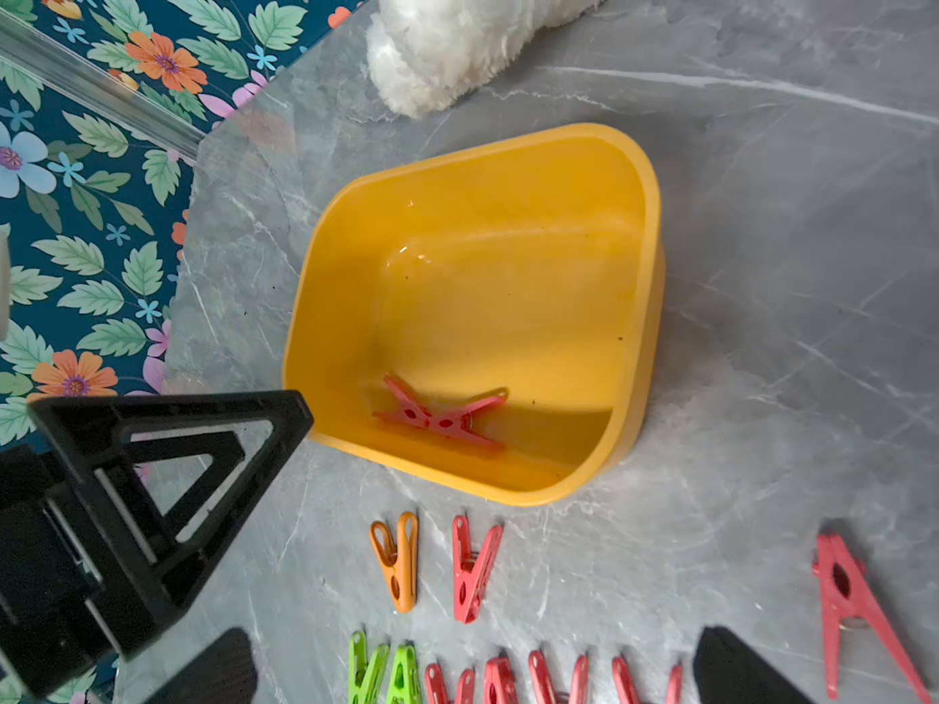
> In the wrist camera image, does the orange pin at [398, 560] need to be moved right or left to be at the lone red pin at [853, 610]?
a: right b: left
a
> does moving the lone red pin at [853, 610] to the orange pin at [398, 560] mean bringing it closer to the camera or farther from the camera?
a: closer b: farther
b
